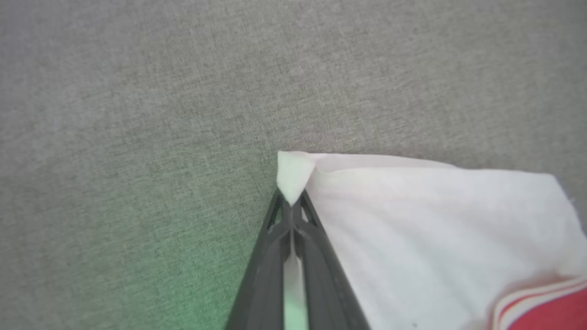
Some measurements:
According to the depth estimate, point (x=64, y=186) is 10 cm from the camera.
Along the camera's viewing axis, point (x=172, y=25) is 10 cm out.
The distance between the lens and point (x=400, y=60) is 11 cm.
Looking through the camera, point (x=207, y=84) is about 10 cm away.
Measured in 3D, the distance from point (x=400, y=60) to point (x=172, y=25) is 11 cm.
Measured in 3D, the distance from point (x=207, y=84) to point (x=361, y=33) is 8 cm.
